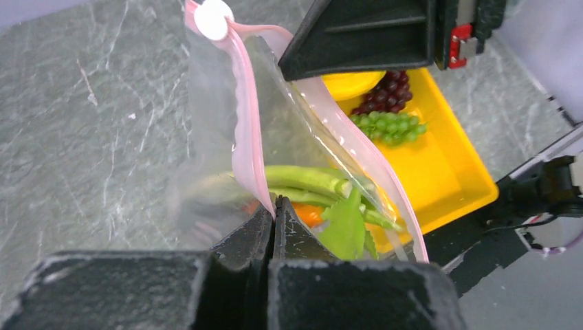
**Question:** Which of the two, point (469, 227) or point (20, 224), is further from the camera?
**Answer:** Point (469, 227).

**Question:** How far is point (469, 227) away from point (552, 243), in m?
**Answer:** 0.163 m.

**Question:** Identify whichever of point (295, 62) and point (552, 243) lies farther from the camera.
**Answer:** Point (552, 243).

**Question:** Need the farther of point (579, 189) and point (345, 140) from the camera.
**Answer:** Point (579, 189).

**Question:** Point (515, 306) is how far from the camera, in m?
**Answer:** 0.500 m.

